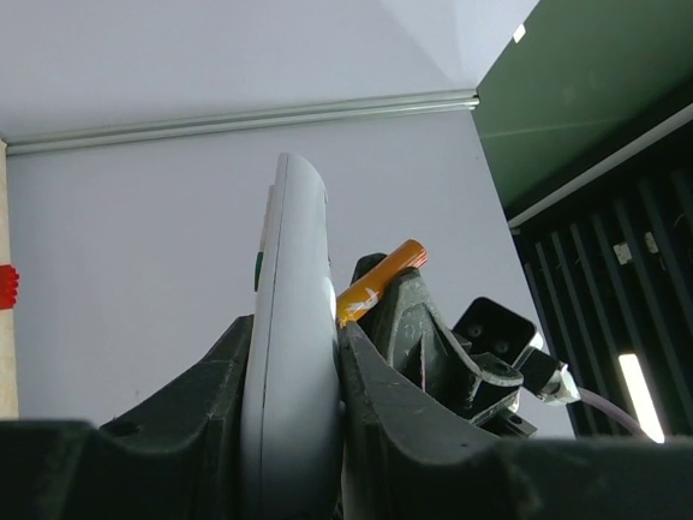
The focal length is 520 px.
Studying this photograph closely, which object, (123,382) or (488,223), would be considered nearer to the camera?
(123,382)

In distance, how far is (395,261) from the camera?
0.182m

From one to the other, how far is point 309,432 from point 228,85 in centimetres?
92.3

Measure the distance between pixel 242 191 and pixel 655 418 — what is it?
2.122m

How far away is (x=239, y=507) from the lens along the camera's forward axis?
0.291 ft

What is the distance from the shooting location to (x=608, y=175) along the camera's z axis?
2242mm

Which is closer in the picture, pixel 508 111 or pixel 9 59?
pixel 9 59

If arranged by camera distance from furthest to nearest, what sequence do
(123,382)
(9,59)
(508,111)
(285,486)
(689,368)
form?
1. (689,368)
2. (508,111)
3. (123,382)
4. (9,59)
5. (285,486)

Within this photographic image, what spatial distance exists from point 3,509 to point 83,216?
1007 millimetres

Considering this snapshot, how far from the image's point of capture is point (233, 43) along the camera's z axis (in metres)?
0.818

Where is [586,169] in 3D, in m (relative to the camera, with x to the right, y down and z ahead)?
(1.002, -0.379, 2.289)

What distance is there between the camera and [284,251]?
0.428 feet

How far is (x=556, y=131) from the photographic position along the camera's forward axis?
2.102 m

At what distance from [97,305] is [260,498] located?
904mm

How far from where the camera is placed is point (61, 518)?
0.103 feet

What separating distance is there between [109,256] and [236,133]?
0.342m

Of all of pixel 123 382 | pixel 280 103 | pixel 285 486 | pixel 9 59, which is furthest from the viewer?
pixel 280 103

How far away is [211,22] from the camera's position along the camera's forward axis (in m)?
0.759

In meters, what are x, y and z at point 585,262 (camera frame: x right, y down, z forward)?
(1.094, 0.012, 2.510)

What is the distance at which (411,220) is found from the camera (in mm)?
1046

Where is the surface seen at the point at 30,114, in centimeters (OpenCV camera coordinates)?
(-55.2, -25.5, 85.3)

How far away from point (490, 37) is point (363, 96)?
25.6 centimetres

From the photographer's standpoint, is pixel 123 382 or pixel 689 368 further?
pixel 689 368
